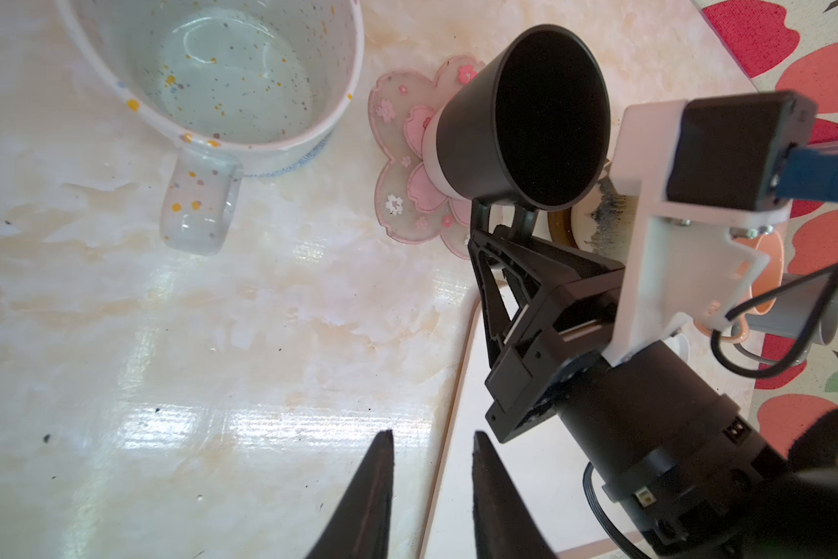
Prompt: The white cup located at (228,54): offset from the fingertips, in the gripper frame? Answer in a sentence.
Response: Using the gripper's own axes, the move from the fingertips to the white cup located at (228,54) is 0.114 m to the left, 0.101 m up and 0.158 m forward.

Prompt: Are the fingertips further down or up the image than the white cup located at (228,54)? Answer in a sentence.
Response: The fingertips are further down in the image.

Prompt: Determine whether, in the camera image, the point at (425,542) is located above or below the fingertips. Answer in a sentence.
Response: The point at (425,542) appears below the fingertips in the camera image.

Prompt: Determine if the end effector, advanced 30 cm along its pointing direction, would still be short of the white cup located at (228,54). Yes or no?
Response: No.

